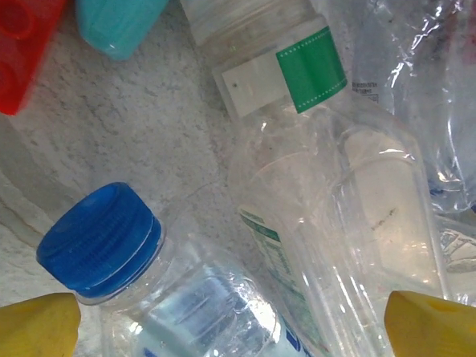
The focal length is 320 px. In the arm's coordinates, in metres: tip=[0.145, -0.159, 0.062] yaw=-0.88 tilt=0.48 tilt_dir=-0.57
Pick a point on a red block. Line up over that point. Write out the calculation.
Red block: pixel (7, 28)
Spot straight below the gripper: (176, 238)
Gap right in the picture ~ -0.046 m
Gap up in the picture ~ 0.076 m
Picture right, in the arm's axes = (cos(yaw), sin(yaw)) = (cos(-0.88), sin(-0.88)) = (0.637, -0.771)
Picture up, in the arm's axes = (-sin(yaw), cos(yaw)) = (0.771, 0.637)
Move = gap right * picture right + gap up * picture up = -0.046 * (0.637, -0.771) + 0.076 * (0.771, 0.637) = (0.029, 0.084) m
New position = tip + move = (0.145, -0.159) + (0.029, 0.084) = (0.174, -0.075) m
Length of the move = sqrt(0.029**2 + 0.084**2) = 0.089 m
Lined up before moving (within 0.02 m)? 0.089 >= 0.02, so no
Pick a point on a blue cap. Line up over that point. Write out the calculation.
Blue cap: pixel (99, 249)
Spot straight below the gripper: (176, 238)
Gap right in the picture ~ -0.032 m
Gap up in the picture ~ 0.018 m (as if seen from straight overhead; perspective puts the point's pixel below the landing spot)
Picture right, in the arm's axes = (cos(yaw), sin(yaw)) = (cos(-0.88), sin(-0.88)) = (0.637, -0.771)
Picture up, in the arm's axes = (-sin(yaw), cos(yaw)) = (0.771, 0.637)
Move = gap right * picture right + gap up * picture up = -0.032 * (0.637, -0.771) + 0.018 * (0.771, 0.637) = (-0.007, 0.036) m
New position = tip + move = (0.145, -0.159) + (-0.007, 0.036) = (0.138, -0.123) m
Length of the move = sqrt((-0.007)**2 + 0.036**2) = 0.037 m
Lined up before moving (within 0.02 m)? 0.037 >= 0.02, so no
